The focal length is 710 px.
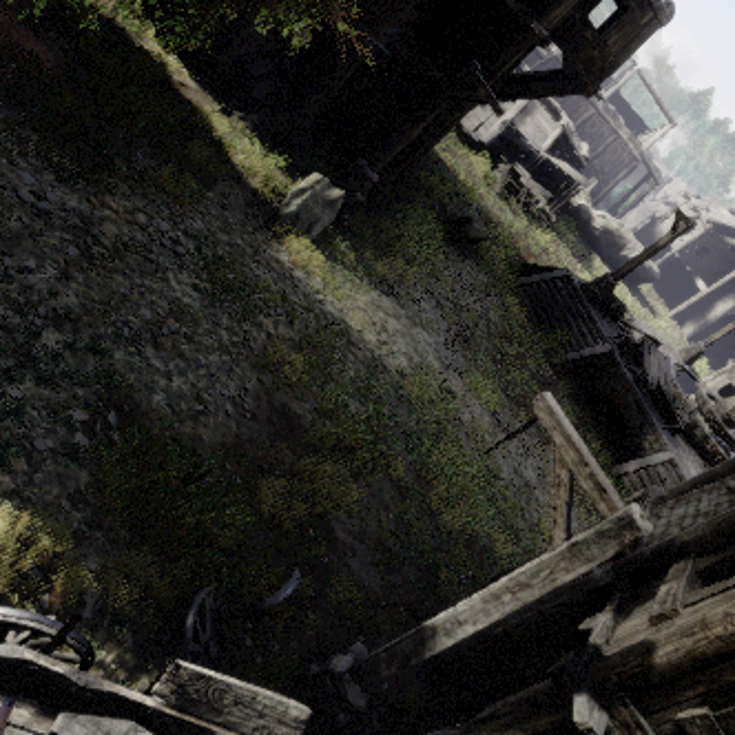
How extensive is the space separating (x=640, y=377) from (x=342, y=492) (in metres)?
17.0

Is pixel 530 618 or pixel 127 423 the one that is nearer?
pixel 127 423

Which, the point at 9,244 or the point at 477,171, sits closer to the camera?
the point at 9,244

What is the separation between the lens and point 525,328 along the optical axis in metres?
24.1

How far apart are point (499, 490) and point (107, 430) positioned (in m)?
9.74

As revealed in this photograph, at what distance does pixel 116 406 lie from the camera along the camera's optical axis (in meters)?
8.88

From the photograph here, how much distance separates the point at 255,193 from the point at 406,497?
7.19m

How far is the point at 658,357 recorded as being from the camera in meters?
25.4

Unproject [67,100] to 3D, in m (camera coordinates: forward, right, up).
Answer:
(11.93, -4.92, 4.47)

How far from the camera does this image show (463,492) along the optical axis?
13381 millimetres

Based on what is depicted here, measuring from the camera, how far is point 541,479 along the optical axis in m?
18.2

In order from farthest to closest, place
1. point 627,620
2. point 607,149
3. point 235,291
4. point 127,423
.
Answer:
point 607,149 > point 235,291 > point 127,423 > point 627,620

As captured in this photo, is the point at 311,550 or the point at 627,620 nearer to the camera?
the point at 627,620

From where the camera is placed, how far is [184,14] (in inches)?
641

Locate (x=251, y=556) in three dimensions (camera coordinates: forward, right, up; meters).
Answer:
(9.02, -1.36, -2.25)

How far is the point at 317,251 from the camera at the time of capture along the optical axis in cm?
1519

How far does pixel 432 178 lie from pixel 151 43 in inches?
447

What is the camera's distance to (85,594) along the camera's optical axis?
6913mm

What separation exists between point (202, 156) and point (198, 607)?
986 centimetres

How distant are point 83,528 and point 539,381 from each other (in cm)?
1675

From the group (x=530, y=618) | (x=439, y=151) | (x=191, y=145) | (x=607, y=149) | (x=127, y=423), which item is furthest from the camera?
(x=607, y=149)

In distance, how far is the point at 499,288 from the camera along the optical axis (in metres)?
24.2

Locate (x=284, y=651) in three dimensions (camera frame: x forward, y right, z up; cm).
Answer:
(851, -89, -318)
